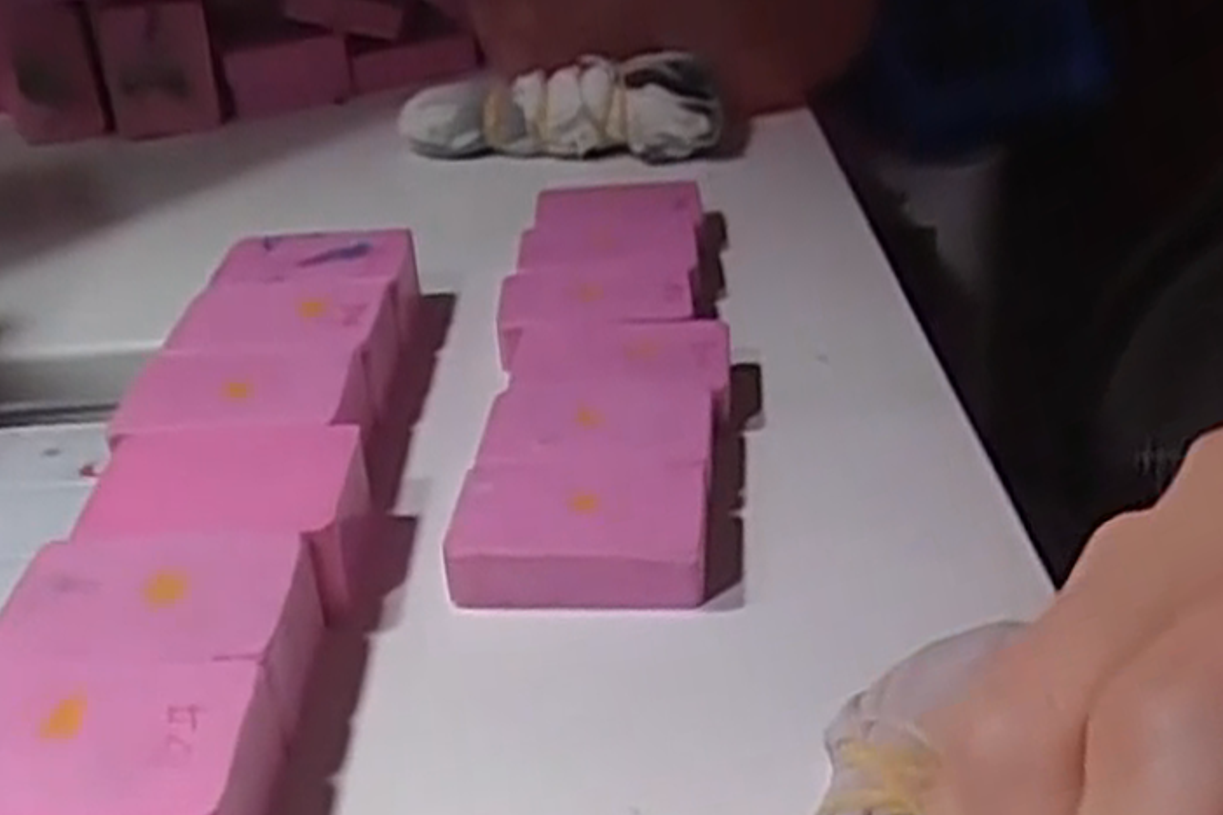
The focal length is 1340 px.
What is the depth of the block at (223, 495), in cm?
36.8
